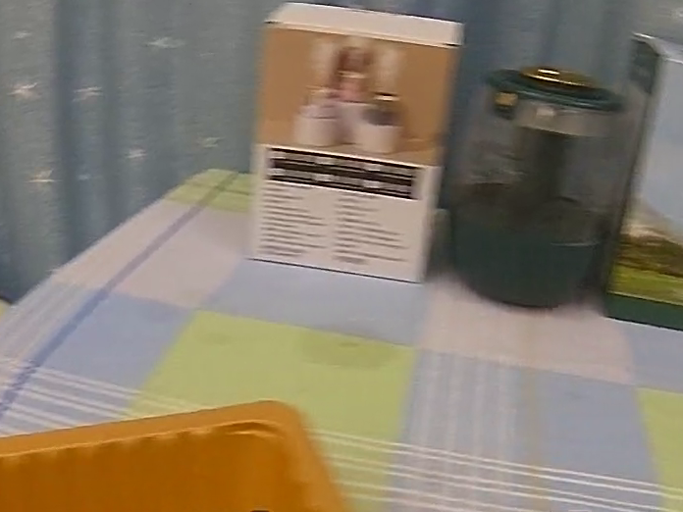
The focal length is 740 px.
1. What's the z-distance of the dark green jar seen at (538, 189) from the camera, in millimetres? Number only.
496
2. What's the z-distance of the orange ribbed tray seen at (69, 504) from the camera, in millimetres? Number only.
275
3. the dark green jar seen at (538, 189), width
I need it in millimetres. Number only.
119
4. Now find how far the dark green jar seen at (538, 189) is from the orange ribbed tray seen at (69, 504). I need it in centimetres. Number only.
36.2
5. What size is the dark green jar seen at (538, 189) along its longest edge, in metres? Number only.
0.174
